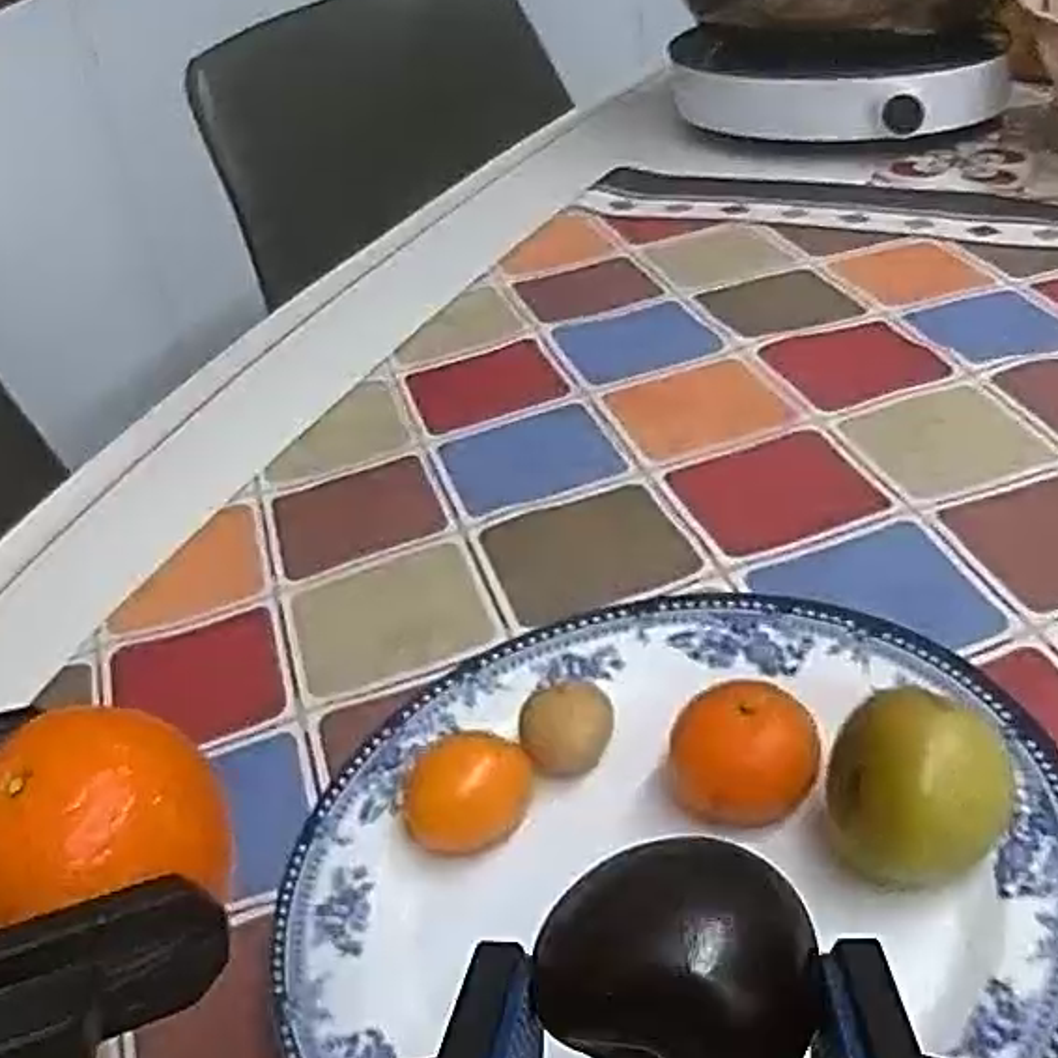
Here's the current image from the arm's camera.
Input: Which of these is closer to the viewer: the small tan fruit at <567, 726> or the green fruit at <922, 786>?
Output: The green fruit is nearer.
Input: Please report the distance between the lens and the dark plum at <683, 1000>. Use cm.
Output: It's 10.9 centimetres away.
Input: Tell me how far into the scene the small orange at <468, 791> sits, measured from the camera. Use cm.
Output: The depth is 30.7 centimetres.
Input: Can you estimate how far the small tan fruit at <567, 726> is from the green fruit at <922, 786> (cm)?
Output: Best guess: 10.5 centimetres.
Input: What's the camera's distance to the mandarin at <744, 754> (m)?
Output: Somewhere near 0.299 metres.
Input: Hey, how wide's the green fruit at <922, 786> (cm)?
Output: 4.8 centimetres wide.
